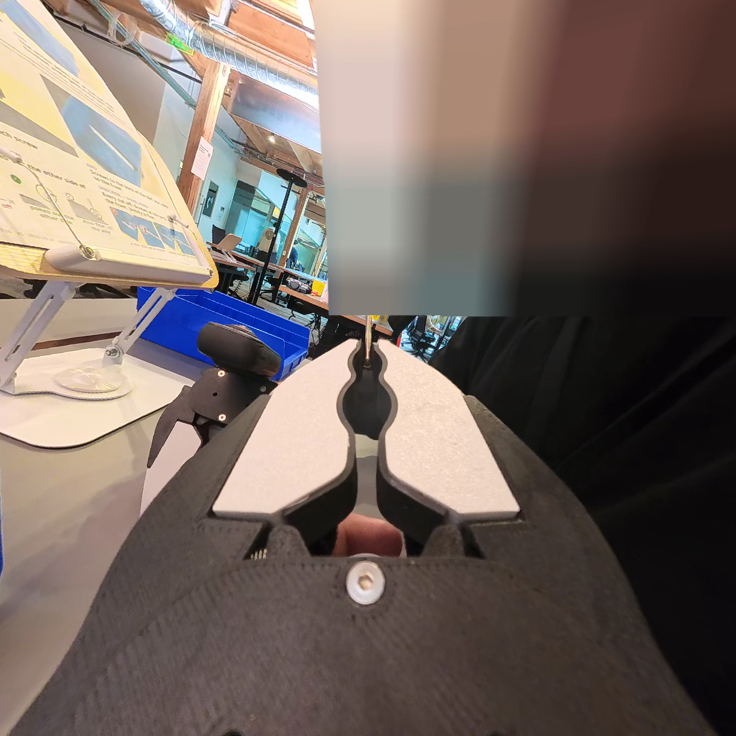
Between the surface at (235,20) and the surface at (104,510), the one lying at greater depth is the surface at (235,20).
The distance between the camera and the surface at (395,462) comes out to 3 in.
The surface at (722,639) lies at roughly 6 in from the camera.
In terms of distance to the camera, between the surface at (137,45) and the surface at (50,155) the larger belongs to the surface at (137,45).
The camera is separated from the surface at (0,416) by 11 in.
The direct distance between the surface at (137,45) and the surface at (395,462) works out to 254 in.
Straight-line distance, the surface at (104,510) to the surface at (722,639): 16 in.
